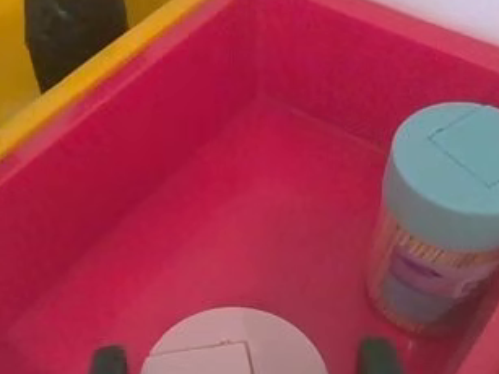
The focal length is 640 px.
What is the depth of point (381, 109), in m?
0.291
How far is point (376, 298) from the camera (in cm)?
25.5
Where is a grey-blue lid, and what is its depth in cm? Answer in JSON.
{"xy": [468, 171], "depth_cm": 19.6}
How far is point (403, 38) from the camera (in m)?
0.262
